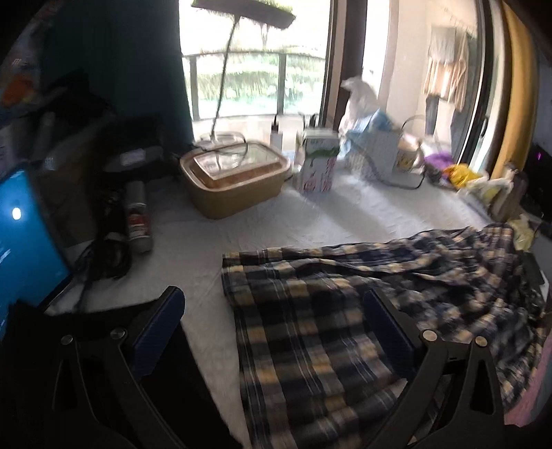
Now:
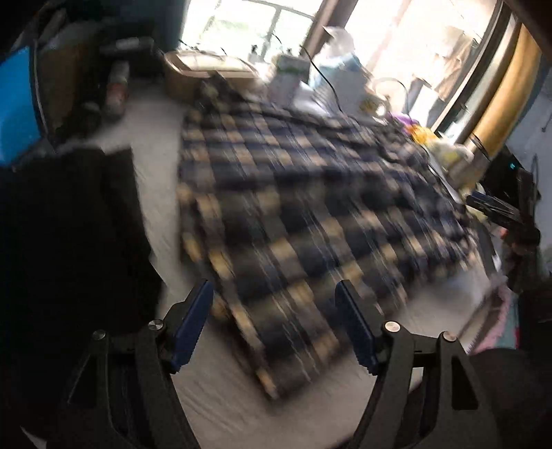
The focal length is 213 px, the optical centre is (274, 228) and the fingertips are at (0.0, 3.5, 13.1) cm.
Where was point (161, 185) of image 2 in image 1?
[216, 343]
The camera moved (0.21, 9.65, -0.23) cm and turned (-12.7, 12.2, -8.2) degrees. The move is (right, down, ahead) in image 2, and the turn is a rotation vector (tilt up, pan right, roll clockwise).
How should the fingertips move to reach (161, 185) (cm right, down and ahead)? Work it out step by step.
In image 1: (216, 343)
Lens distortion: too large to triangulate
Depth by eye: about 17.2 cm
Right of the camera: about -10.4 cm
Down from the camera: about -3.9 cm
From the fingertips = (right, down, depth) - fingertips = (-10.4, -3.9, 17.2) - (0.0, 3.5, 13.1) = (-10.4, -7.4, 4.1) cm
Between the fingers? no
